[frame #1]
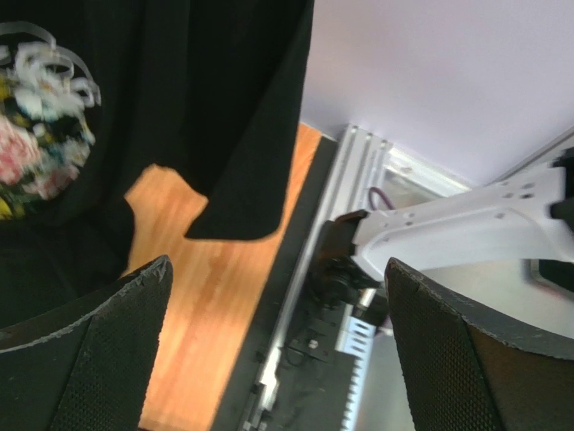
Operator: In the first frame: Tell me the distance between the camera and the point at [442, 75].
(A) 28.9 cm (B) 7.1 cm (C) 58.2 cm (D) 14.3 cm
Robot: (C) 58.2 cm
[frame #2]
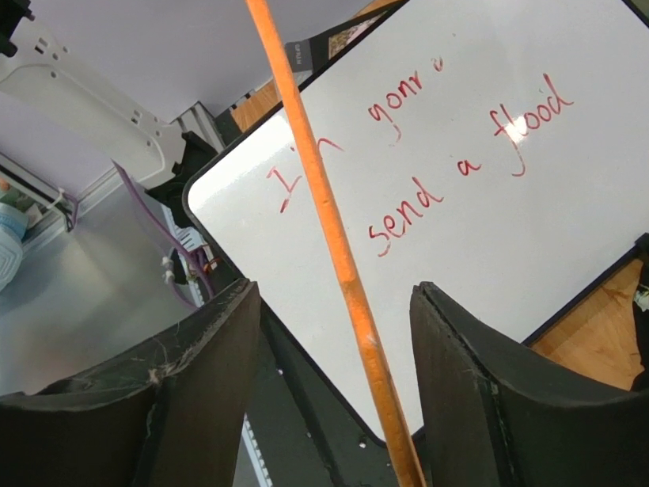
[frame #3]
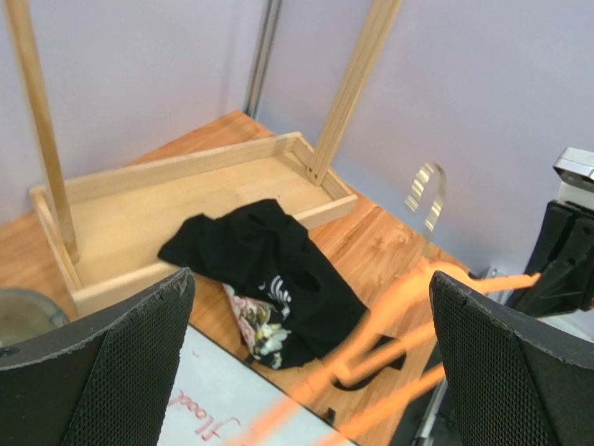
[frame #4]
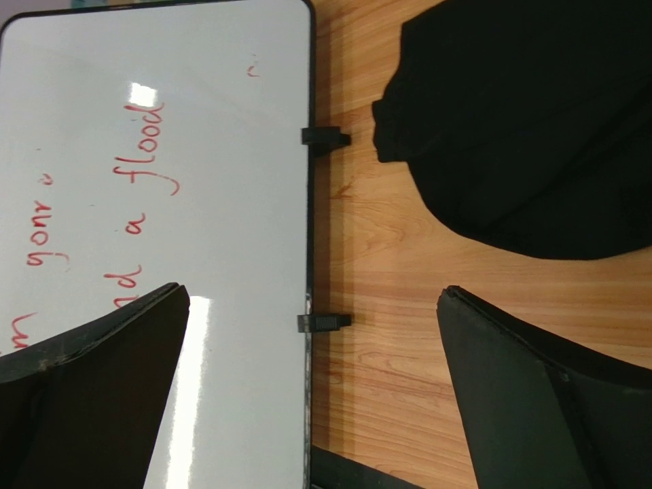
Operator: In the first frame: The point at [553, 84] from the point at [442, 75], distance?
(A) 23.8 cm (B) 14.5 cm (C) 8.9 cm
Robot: (B) 14.5 cm
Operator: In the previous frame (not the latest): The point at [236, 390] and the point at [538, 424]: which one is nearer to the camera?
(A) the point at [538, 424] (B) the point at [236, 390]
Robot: (A) the point at [538, 424]
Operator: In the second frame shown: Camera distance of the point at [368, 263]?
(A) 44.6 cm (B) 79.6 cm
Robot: (A) 44.6 cm
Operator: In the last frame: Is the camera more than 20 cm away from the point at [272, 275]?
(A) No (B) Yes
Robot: (B) Yes
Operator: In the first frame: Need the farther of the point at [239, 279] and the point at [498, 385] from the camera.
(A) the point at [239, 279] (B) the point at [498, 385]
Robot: (A) the point at [239, 279]
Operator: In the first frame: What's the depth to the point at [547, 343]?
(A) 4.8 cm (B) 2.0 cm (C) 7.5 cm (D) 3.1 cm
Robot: (C) 7.5 cm
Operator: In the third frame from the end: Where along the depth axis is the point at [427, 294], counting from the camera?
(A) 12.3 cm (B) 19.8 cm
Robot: (A) 12.3 cm
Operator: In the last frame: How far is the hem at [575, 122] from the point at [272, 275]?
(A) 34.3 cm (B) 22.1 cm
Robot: (B) 22.1 cm
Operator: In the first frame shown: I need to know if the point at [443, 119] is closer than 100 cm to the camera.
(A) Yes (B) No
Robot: (A) Yes
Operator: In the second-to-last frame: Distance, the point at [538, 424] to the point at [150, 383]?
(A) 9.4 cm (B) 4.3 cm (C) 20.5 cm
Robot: (A) 9.4 cm
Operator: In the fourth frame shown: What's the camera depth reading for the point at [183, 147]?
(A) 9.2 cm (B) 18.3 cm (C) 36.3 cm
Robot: (C) 36.3 cm
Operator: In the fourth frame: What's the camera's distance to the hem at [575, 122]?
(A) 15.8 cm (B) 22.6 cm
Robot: (B) 22.6 cm
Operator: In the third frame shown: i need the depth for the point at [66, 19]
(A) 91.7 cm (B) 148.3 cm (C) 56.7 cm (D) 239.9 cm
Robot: (C) 56.7 cm
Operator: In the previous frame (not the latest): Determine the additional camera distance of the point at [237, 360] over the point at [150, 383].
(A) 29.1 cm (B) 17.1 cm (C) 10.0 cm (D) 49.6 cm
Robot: (D) 49.6 cm
